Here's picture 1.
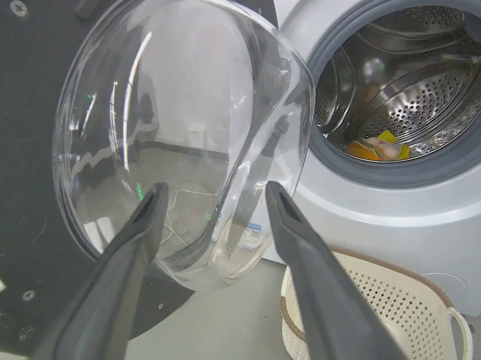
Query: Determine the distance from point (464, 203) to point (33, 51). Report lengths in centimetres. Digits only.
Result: 64.0
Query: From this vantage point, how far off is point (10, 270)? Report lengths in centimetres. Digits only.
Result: 14.0
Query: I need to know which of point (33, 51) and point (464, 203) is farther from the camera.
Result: point (464, 203)
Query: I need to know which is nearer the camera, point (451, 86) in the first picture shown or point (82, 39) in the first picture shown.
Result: point (82, 39) in the first picture shown
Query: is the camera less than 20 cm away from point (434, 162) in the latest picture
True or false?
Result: false
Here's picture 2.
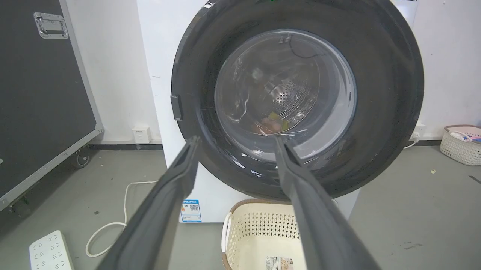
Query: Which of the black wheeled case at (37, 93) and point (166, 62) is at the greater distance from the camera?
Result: black wheeled case at (37, 93)
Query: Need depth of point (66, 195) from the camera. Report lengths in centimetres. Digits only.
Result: 82.1
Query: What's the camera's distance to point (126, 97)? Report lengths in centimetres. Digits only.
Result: 102.3
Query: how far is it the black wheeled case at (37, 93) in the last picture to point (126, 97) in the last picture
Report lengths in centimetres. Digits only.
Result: 37.1
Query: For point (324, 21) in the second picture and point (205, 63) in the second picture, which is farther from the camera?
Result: point (205, 63) in the second picture
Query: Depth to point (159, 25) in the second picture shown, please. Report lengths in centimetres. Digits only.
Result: 38.6
